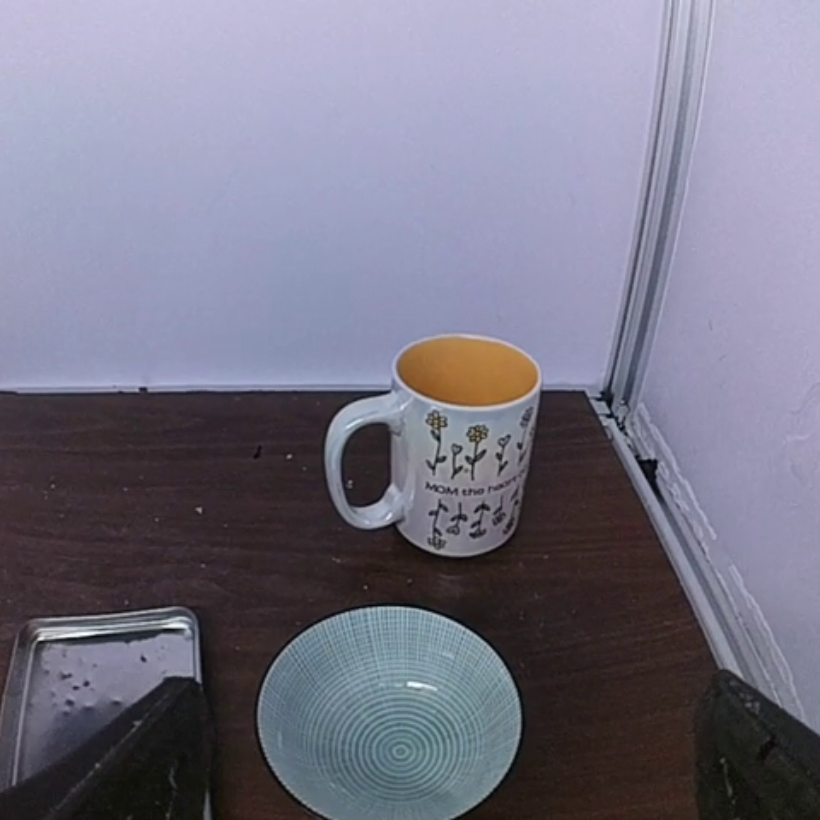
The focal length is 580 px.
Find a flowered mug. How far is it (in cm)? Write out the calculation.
Location: (460, 380)
Edge pixels: (410, 540), (449, 335)
Span in pixels = √((449 − 410)² + (540 − 335)²) = 209 px
Real span ≈ 13.1 cm
Distance = focal length × real span / span in pixels = 580 × 13.1 / 209 = 36.4 cm
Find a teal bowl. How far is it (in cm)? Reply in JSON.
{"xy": [392, 716], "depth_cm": 25.3}
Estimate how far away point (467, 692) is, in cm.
24.9
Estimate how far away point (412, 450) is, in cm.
32.4
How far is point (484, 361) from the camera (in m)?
0.365
